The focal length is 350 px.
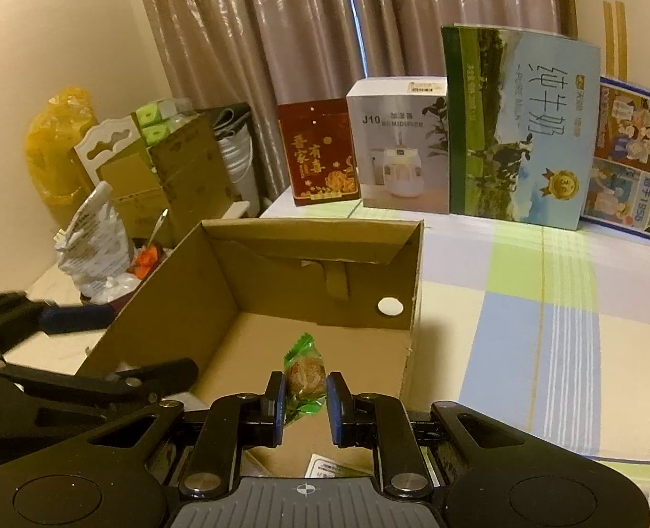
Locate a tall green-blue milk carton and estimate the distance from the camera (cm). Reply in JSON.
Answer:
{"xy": [518, 126], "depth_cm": 37.4}

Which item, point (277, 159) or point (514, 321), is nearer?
point (514, 321)

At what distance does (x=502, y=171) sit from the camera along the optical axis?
0.425 meters

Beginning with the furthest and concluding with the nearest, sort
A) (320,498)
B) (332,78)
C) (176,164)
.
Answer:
(332,78)
(176,164)
(320,498)

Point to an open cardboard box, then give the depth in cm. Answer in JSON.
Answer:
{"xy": [316, 272], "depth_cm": 32.7}

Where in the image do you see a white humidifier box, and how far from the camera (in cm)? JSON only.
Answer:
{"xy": [396, 145], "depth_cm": 46.1}

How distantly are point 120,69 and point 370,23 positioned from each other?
124.9cm

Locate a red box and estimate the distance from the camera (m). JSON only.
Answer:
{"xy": [318, 152], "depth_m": 0.521}

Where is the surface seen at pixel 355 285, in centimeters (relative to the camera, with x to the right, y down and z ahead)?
(2.8, 2.0, 32.6)

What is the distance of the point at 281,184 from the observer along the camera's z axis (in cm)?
168.5

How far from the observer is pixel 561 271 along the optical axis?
1.228ft

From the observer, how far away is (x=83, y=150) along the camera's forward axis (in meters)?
1.047

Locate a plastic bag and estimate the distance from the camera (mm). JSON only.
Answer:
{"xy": [92, 244], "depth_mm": 917}

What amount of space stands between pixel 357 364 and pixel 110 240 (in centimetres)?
95.2

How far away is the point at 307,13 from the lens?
3.852 feet

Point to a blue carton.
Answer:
(636, 159)

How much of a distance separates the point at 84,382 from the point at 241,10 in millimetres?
1580

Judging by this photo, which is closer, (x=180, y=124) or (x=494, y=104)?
(x=494, y=104)

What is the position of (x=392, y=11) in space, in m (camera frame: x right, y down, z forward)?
(0.261, -0.943, 1.041)

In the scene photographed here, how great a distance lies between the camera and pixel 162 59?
1.462m

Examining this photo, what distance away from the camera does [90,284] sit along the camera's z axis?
898 mm

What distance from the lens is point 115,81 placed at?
1380 millimetres

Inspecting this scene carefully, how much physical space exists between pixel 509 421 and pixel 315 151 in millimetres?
443
